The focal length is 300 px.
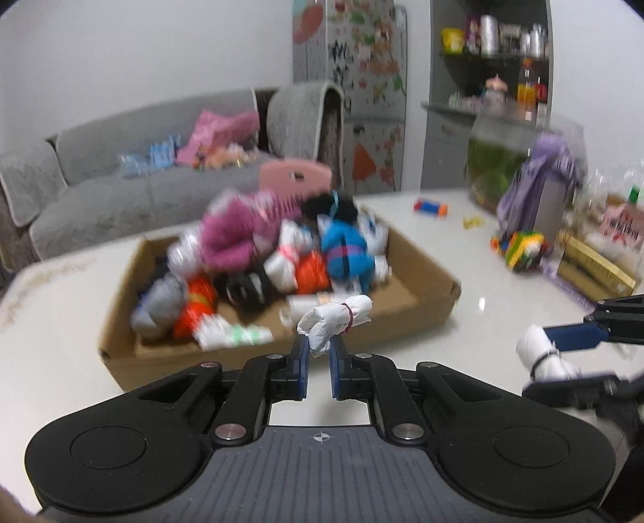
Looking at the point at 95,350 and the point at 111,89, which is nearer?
the point at 95,350

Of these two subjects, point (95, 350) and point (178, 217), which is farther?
point (178, 217)

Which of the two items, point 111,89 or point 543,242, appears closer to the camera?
point 543,242

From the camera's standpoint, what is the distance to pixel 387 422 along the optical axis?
0.199ft

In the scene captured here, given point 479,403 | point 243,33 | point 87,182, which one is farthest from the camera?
point 243,33

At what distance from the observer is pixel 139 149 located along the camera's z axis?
4.118ft

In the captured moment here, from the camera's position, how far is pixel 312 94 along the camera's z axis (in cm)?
101.7

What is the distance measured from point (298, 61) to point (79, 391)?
1801 millimetres

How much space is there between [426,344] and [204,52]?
1.812 metres

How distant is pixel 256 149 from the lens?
1427 millimetres

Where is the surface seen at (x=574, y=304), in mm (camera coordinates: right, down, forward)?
(356, 44, 309)

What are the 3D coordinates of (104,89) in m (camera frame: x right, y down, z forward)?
(-1.201, -1.016, 1.097)

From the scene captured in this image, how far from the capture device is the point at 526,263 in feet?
1.184

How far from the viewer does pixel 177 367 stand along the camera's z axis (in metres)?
0.200

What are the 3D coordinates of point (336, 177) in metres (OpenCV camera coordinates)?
(0.067, -0.421, 1.282)

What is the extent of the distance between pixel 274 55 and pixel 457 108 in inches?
43.55

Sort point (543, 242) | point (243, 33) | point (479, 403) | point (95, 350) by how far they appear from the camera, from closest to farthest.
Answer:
point (479, 403)
point (95, 350)
point (543, 242)
point (243, 33)

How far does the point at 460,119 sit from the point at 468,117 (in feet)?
0.172

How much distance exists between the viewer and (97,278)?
0.362m

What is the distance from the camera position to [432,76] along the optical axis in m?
1.192

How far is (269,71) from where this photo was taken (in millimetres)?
1478

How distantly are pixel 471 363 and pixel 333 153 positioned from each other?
1.130 m

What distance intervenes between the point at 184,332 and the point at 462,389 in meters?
0.238
